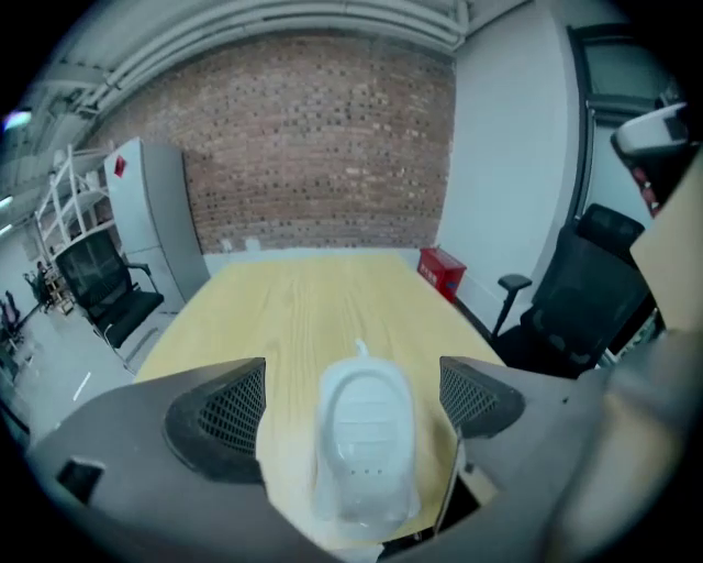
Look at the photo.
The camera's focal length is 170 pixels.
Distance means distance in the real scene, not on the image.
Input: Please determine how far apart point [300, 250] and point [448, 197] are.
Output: 5.3 ft
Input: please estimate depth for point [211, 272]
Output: 5.0 ft
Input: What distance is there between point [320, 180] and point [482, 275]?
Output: 5.3 ft
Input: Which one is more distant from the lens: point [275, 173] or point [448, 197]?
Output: point [448, 197]
